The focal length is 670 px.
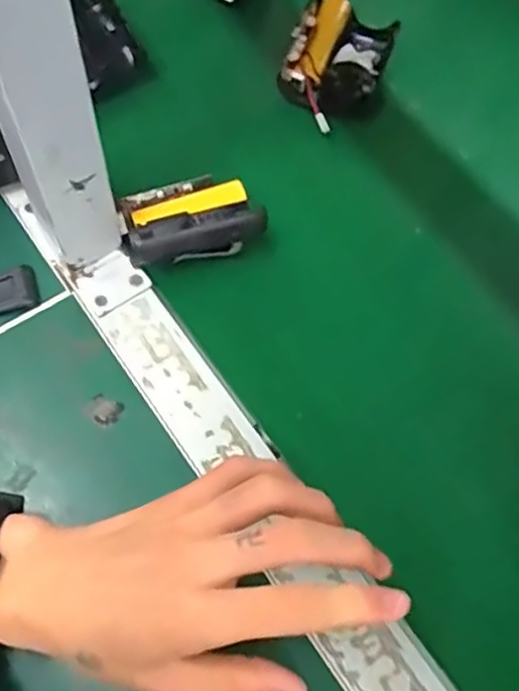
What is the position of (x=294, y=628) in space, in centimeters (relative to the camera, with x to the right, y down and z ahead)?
(1.4, 11.5, 26.4)

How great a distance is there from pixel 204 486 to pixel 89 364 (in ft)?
0.381

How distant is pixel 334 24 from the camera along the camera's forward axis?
19.19 inches

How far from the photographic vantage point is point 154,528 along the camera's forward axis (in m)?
0.296

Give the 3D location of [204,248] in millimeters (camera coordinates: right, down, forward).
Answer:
(-34, -57, 402)

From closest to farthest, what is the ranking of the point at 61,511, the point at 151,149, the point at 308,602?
the point at 308,602 → the point at 61,511 → the point at 151,149

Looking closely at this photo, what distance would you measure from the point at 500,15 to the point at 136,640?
759mm

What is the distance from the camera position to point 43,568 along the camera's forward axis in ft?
0.953

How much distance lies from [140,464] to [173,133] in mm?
312

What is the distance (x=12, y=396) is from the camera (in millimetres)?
375

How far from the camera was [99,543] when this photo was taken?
298 mm

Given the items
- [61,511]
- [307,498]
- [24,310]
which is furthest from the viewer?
[24,310]

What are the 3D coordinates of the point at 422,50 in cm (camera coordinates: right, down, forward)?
(18.8, -33.9, 81.2)

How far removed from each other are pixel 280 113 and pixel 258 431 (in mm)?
301

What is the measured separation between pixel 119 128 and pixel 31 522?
349 millimetres

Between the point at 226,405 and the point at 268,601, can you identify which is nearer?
the point at 268,601

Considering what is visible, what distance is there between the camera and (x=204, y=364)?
40.4 cm

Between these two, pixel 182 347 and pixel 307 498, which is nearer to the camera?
pixel 307 498

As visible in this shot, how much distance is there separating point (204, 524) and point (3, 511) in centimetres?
10.5

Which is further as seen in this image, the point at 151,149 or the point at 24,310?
the point at 151,149

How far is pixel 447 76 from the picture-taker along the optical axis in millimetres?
827

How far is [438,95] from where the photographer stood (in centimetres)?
84.4

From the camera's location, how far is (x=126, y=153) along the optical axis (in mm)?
557
